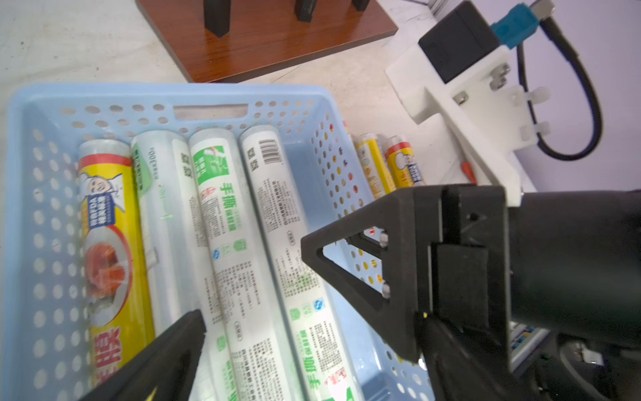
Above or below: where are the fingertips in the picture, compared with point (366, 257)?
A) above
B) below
B

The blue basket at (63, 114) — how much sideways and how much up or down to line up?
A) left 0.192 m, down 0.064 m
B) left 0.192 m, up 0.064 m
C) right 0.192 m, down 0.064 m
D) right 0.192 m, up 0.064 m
B

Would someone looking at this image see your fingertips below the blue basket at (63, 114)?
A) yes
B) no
A

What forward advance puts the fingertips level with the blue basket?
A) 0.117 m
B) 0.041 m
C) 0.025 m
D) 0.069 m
A

